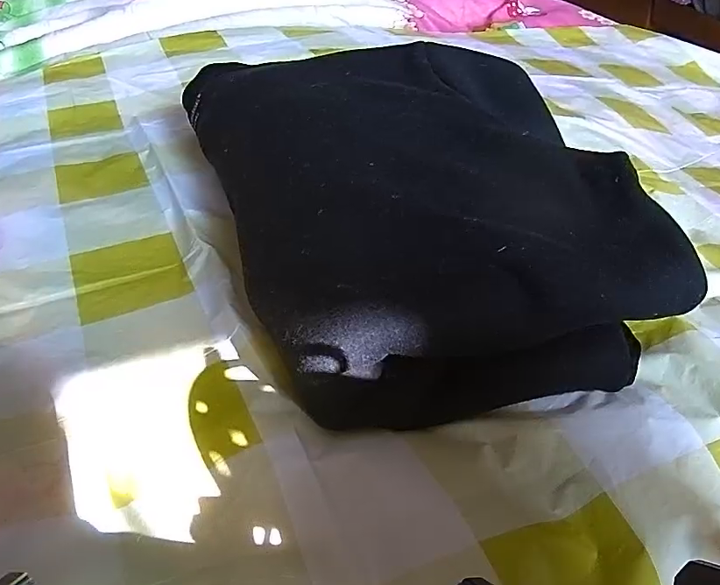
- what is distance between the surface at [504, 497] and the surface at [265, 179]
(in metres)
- 0.169m.
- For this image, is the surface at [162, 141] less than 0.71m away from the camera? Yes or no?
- Yes.
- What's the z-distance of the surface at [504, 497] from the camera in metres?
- 0.208m.
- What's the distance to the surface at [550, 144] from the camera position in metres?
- 0.290m.
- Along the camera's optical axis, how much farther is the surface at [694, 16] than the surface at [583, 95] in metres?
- 0.602m.
